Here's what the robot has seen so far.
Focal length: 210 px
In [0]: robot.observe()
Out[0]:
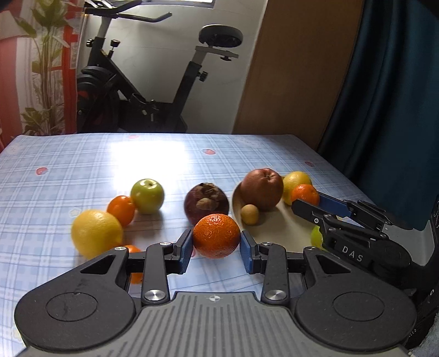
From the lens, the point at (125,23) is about 908 mm away.
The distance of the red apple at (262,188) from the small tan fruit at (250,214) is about 41 mm.
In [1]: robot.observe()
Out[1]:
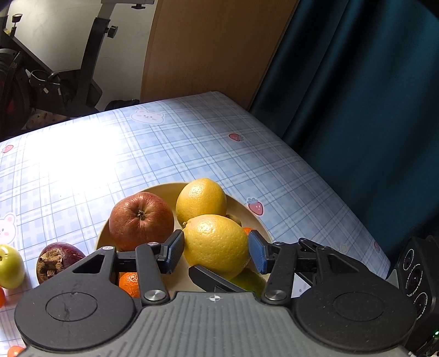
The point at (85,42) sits 721 mm from the camera.
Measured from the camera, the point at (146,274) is 73 mm away.
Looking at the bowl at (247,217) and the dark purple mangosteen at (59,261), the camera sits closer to the dark purple mangosteen.
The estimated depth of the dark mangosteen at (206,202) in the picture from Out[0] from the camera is 237 mm.
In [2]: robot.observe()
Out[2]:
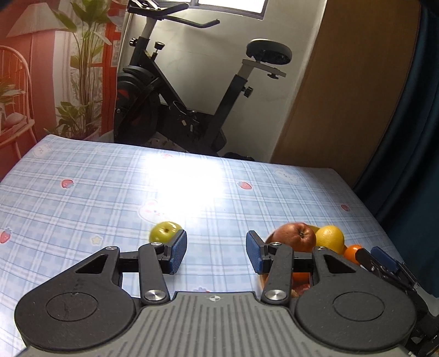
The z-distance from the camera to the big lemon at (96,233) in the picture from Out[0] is 173 mm.
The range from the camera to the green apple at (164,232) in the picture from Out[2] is 241 mm.
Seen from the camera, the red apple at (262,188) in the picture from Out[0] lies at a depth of 283 mm.
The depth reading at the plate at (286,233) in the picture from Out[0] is 285 mm.
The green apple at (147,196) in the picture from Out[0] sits 246 mm from the camera.
